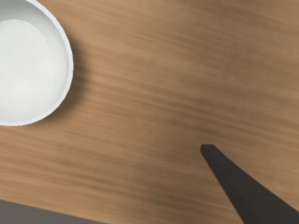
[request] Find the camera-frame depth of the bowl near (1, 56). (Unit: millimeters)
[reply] 202 millimeters
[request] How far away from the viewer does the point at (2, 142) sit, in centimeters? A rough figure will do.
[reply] 24 centimeters
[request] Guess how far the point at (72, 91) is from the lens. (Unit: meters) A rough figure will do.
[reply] 0.23 meters
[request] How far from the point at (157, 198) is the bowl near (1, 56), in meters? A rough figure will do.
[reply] 0.22 meters
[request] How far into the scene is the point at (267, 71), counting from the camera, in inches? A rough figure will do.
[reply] 10 inches
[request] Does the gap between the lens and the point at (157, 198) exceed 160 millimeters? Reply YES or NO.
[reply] YES
